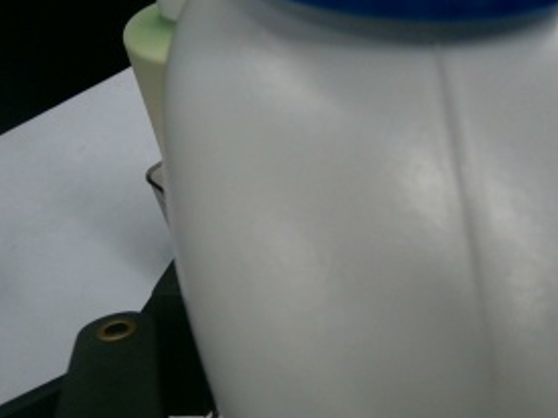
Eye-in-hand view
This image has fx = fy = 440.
From the camera, how far is the spot at pixel (142, 190)? Tell me briefly.
Approximately 16.7 in.
The spot at pixel (63, 140) closer than 11 in to the lens? Write 1 for yes and 0 for no.
0
How far does the spot at pixel (130, 51) lie from the point of view of this shot? Tell me briefly.
Estimated at 9.2 in.
